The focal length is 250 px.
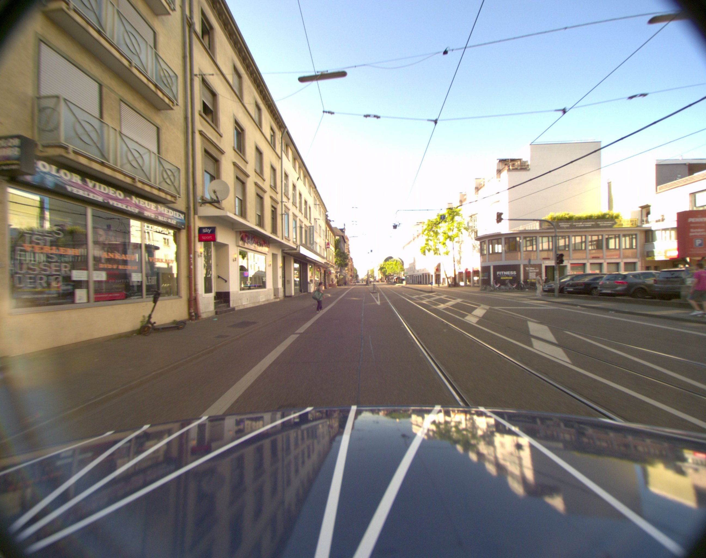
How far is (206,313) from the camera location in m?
9.68

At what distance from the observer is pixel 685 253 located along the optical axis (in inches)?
417

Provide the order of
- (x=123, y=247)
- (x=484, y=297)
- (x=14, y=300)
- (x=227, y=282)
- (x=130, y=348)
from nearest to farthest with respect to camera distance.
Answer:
(x=14, y=300) < (x=130, y=348) < (x=123, y=247) < (x=227, y=282) < (x=484, y=297)

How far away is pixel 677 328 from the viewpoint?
853cm

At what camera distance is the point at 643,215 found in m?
28.9

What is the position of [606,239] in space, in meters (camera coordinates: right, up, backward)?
(27.51, 4.54, -27.03)

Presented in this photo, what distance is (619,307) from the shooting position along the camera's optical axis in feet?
43.5

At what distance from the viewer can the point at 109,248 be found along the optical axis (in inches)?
256

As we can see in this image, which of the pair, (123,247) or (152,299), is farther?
(152,299)

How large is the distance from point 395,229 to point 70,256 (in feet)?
55.2

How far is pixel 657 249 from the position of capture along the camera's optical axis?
25958mm

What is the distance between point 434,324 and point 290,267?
15.2m

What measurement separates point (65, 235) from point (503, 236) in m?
32.5

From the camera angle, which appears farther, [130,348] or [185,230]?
[185,230]

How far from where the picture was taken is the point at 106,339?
19.4 ft

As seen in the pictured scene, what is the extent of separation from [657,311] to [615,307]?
1.86m

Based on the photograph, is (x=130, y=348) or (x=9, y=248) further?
(x=130, y=348)

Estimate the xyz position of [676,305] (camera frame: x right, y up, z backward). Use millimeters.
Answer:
(16324, -1199, -12569)

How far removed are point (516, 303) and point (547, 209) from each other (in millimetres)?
23929

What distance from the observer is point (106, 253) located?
6.41 meters

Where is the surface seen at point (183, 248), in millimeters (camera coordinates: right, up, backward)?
(-5882, 1162, -8554)

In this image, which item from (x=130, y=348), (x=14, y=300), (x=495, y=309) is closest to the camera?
(x=14, y=300)

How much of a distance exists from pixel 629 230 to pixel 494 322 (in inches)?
1183
